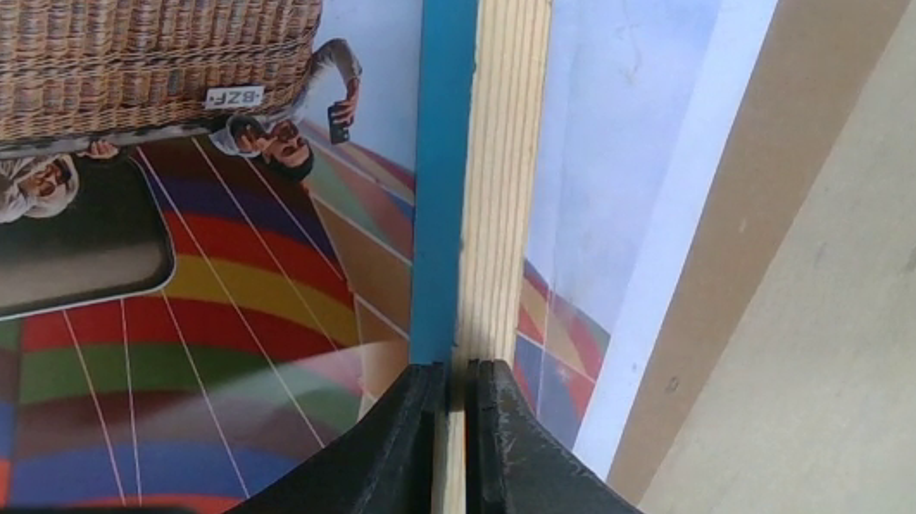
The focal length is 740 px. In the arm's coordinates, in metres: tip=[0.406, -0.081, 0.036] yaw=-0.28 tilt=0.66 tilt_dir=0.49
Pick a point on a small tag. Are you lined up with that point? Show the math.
Small tag: pixel (225, 97)
Going straight down, the gripper lands at: (424, 340)
Error right in the image: about -0.036 m
Error up in the image: about 0.055 m
Image right, in the arm's axes = (cos(yaw), sin(yaw)) = (cos(-0.28), sin(-0.28)) = (0.961, -0.276)
Image up, in the arm's axes = (-sin(yaw), cos(yaw)) = (0.276, 0.961)
Move = error right * image right + error up * image up = -0.036 * (0.961, -0.276) + 0.055 * (0.276, 0.961) = (-0.019, 0.063) m
Target = tip + move = (0.406, -0.081) + (-0.019, 0.063) = (0.387, -0.018) m
Length of the move = sqrt((-0.019)^2 + 0.063^2) = 0.066 m
Lined up (within 0.02 m)? 0.066 >= 0.02, so no
